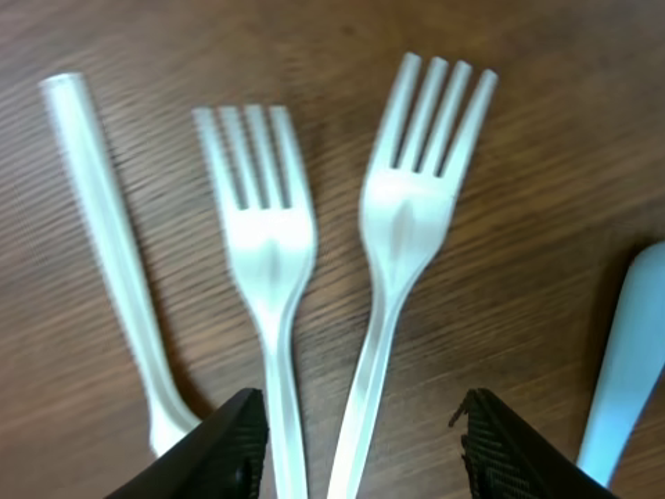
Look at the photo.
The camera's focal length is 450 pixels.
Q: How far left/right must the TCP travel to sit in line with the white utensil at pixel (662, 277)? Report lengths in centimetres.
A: 8.7 to the right
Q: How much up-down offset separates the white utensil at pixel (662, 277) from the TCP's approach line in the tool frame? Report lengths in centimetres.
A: 0.7 up
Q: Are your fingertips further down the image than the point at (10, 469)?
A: no
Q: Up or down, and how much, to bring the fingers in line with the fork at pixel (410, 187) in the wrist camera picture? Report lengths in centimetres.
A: 3.2 up
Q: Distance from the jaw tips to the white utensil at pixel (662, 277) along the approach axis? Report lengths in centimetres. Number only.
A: 4.4
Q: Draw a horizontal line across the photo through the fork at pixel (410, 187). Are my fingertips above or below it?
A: below
